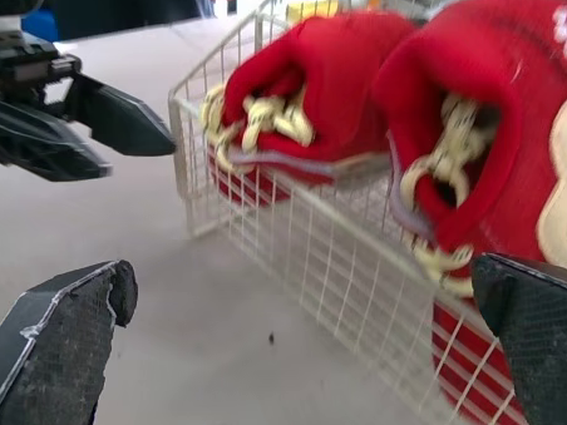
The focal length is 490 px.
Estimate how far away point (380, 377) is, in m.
0.269
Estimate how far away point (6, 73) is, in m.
0.242
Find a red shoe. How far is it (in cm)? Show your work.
Location: (292, 112)
Opposite edges: (307, 19), (307, 183)
Size in pixels = 183 - 19 = 164 px
Physical size ≈ 6.9 cm
Distance = focal length × physical size / size in pixels = 490 × 6.9 / 164 = 20.6 cm
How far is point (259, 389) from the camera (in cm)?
26.4
